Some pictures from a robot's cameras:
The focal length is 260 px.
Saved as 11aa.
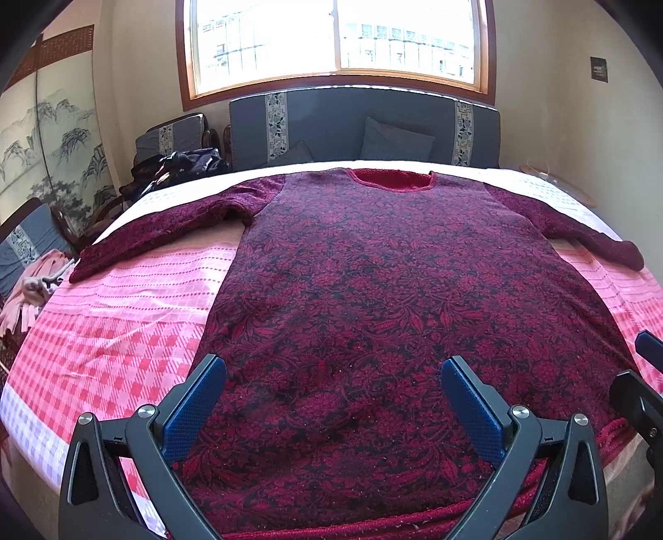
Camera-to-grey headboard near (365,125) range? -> roughly 974 mm
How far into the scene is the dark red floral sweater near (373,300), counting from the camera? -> roughly 178 mm
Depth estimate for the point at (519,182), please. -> roughly 452 mm
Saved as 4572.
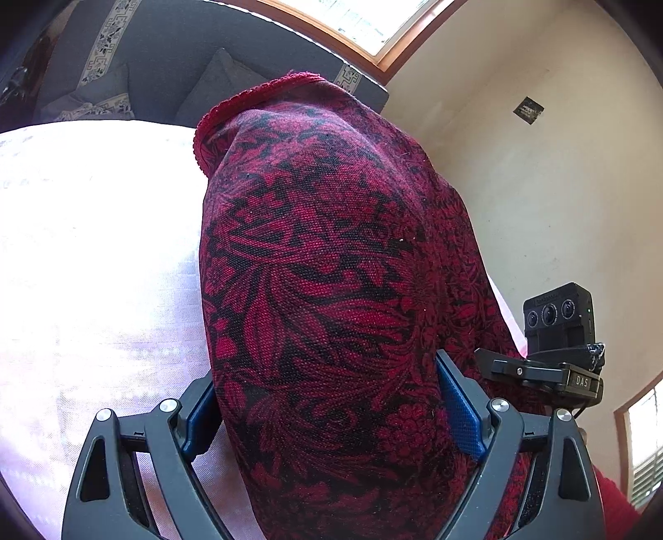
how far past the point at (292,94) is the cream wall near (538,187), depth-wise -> roughly 778 mm
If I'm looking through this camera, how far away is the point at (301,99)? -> roughly 128 mm
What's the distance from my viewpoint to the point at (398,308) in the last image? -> roughly 83 mm
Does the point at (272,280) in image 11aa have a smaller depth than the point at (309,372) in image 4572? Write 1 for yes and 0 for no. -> 0
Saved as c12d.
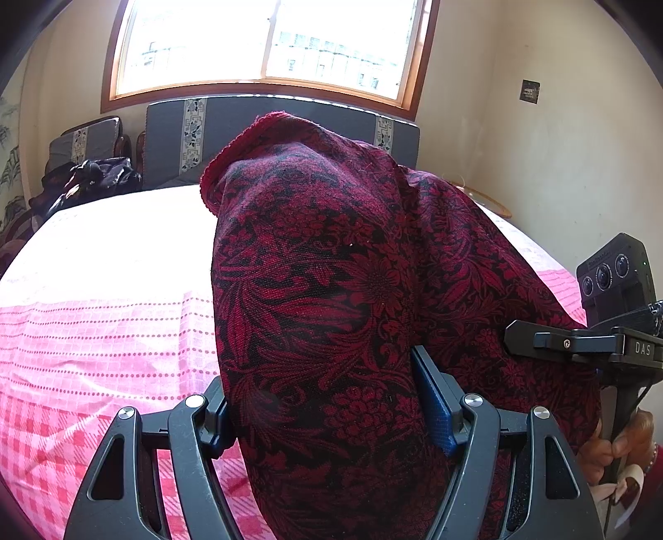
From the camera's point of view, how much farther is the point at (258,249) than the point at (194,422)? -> roughly 31 mm
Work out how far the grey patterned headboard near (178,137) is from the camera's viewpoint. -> roughly 816 mm
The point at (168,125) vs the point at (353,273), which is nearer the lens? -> the point at (353,273)
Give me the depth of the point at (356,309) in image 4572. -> roughly 77 mm
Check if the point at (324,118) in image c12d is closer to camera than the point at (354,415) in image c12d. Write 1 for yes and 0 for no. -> 0
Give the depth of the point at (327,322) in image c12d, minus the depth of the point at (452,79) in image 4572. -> -877 mm
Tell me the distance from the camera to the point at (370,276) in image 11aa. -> roughly 195 mm
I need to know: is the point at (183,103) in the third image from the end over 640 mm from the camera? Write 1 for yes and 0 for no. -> 1
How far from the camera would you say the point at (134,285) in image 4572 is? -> roughly 106 mm
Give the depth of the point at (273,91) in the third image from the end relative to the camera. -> roughly 994 mm
